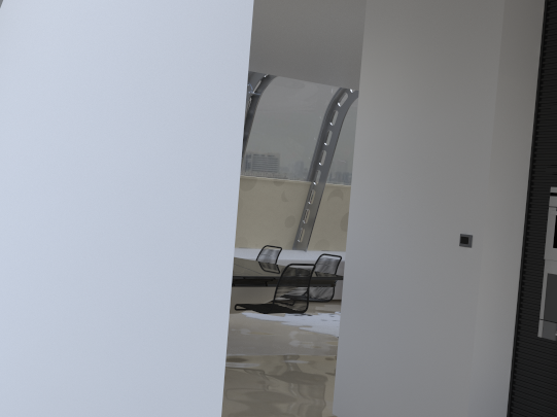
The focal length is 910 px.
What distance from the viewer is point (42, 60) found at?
2.48 metres

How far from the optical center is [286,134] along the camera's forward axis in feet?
41.8

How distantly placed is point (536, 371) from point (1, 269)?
338cm

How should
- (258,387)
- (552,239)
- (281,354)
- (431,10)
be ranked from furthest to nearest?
(281,354) > (258,387) > (431,10) > (552,239)

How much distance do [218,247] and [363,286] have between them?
351 cm

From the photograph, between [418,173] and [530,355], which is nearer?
[530,355]

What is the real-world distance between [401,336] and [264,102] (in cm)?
706

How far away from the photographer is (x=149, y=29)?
2.60 metres

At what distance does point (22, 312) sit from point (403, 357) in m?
3.54

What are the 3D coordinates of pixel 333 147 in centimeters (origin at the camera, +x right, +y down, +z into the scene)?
(77, -85, 1296)

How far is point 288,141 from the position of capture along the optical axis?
1280cm

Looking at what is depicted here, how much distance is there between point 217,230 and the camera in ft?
8.90

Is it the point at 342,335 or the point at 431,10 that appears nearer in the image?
the point at 431,10

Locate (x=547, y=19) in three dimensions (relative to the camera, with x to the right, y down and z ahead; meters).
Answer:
(1.47, -1.04, 5.10)

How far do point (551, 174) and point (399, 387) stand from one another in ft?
5.30

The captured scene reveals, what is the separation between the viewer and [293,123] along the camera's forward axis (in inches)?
502

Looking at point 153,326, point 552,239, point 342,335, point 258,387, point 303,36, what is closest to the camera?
point 153,326

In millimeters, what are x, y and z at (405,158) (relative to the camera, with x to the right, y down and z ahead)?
(792, -315, 5773)

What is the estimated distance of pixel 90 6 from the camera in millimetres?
2530

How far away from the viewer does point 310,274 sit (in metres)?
8.22

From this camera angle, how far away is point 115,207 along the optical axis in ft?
8.47

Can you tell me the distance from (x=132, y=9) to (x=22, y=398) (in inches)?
44.6

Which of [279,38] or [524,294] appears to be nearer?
[524,294]
